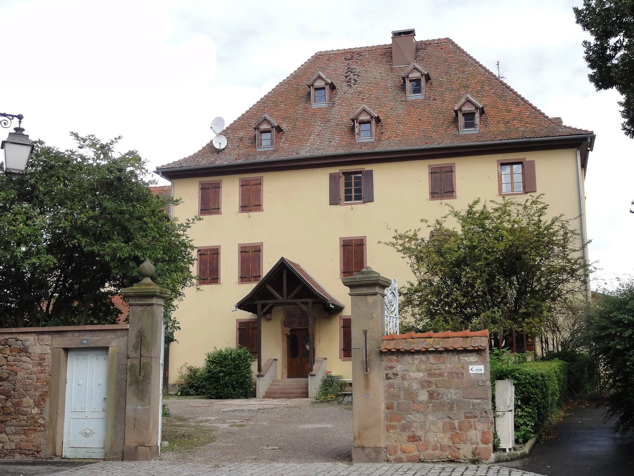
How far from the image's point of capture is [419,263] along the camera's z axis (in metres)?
17.5

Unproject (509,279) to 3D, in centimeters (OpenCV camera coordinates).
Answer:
(460, 98, 1673)

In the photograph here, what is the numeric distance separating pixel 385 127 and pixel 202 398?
11.4m

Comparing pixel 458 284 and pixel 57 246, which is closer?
pixel 57 246

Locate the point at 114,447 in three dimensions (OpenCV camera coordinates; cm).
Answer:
(-301, 312, 1042)

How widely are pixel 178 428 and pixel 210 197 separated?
43.5 feet

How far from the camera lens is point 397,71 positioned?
90.9 feet

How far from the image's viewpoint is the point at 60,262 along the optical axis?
13.0 m

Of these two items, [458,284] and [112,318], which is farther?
[458,284]

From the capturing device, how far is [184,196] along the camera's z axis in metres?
26.0

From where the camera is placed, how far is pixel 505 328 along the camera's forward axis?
16375 mm

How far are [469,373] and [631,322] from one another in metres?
2.35

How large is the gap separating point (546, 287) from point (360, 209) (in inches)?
347

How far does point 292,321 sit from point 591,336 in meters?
14.7

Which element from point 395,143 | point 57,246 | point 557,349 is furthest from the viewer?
point 395,143

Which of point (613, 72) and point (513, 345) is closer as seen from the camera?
point (613, 72)

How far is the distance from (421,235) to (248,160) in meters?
6.73

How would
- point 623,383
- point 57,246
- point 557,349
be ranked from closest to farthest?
point 623,383 → point 57,246 → point 557,349

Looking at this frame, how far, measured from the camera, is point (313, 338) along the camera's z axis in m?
23.4

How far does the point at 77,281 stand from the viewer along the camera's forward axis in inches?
528

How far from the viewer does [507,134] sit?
23516 mm

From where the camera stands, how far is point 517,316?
53.9ft

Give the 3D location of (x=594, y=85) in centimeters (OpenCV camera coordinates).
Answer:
(623, -342, 1571)
